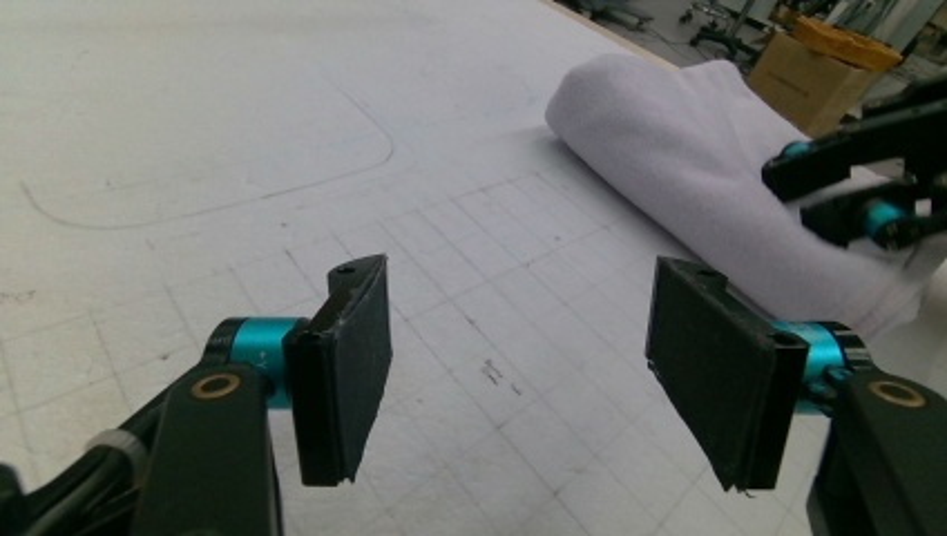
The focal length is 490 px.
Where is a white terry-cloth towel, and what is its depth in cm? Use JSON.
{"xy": [673, 130], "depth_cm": 23.3}
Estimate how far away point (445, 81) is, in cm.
31.4
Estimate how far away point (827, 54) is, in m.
2.18
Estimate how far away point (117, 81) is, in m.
0.23
